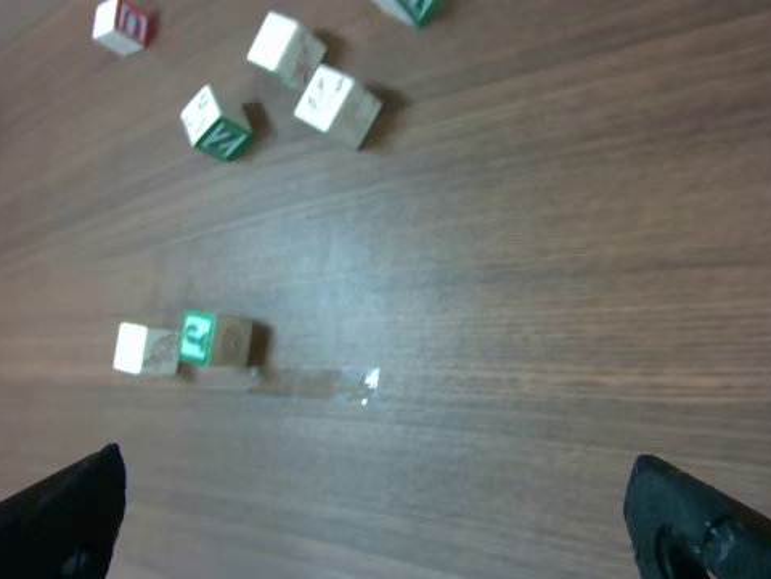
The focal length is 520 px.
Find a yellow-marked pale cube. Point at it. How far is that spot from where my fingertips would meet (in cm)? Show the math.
Where the fingertips would meet: at (374, 479), depth ≈ 9.5 cm
Yellow-marked pale cube: at (146, 344), depth ≈ 33.3 cm
Forward = object depth − fingertip depth = 33.3 − 9.5 = 23.8 cm
Right of the fingertips ≈ -14.6 cm
Down from the fingertips ≈ 0.2 cm
Total distance = √(forward² + right² + down²) = √(23.8² + (-14.6)² + 0.2²) = 27.9 cm
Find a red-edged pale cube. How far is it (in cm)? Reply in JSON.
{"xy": [121, 26], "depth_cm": 41.9}
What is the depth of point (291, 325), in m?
0.307
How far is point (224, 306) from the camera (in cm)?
34.0
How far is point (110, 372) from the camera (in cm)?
39.8
